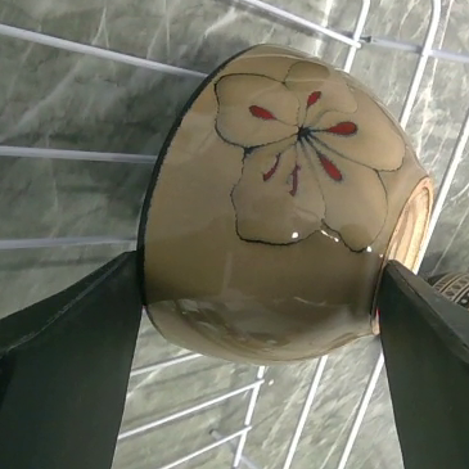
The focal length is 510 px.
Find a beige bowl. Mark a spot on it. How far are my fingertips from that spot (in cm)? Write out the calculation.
Where the fingertips would meet: at (263, 267), depth ≈ 14.9 cm
Beige bowl: at (285, 204), depth ≈ 12.9 cm
Ahead = object depth - fingertip depth = 12.9 - 14.9 = -2.0 cm
Right of the fingertips ≈ 0.7 cm
Down from the fingertips ≈ -1.8 cm
Straight-line distance = √(ahead² + right² + down²) = √((-2.0)² + 0.7² + (-1.8)²) = 2.8 cm
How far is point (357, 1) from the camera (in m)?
0.245
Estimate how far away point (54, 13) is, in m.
0.155
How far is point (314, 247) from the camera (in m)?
0.130
